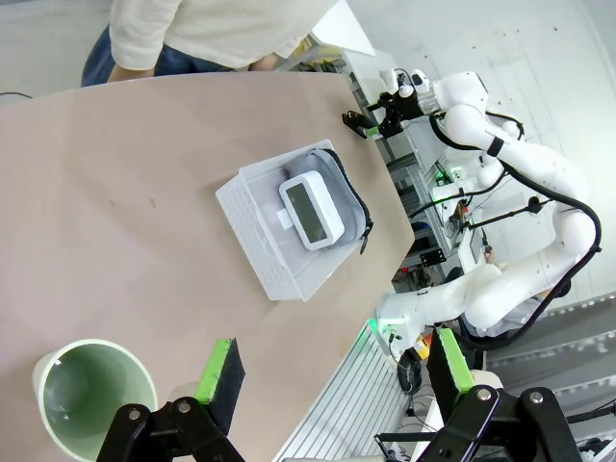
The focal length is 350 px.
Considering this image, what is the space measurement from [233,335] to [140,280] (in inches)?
6.23

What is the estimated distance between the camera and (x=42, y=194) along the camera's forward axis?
11.97 inches

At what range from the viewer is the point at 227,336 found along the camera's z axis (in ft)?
1.54

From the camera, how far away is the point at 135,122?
42.4 centimetres

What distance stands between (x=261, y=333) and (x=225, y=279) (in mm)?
102

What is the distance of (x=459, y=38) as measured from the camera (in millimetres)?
2429

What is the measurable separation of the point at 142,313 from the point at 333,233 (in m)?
0.36

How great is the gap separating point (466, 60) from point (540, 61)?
2.154ft

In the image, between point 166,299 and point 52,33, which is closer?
point 166,299

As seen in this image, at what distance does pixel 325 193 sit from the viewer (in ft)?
2.05

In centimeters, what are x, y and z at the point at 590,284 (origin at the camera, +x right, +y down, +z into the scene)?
(257.6, 33.6, 253.1)

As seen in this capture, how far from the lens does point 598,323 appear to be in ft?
7.47

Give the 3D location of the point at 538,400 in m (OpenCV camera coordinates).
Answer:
(0.066, 0.045, 0.082)

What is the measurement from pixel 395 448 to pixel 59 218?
0.95m

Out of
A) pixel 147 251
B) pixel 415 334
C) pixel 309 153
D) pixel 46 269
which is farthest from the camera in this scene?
pixel 415 334

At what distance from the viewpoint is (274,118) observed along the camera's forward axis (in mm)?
690

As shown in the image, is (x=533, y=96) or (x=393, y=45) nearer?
(x=533, y=96)

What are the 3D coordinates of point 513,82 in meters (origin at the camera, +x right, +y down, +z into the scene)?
(1.646, -1.380, 2.336)

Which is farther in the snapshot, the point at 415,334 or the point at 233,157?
the point at 415,334

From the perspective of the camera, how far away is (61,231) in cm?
31.7

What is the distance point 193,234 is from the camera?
1.536ft

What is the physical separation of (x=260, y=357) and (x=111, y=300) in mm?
242

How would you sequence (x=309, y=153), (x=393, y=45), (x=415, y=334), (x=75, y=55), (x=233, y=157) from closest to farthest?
(x=233, y=157), (x=309, y=153), (x=415, y=334), (x=75, y=55), (x=393, y=45)
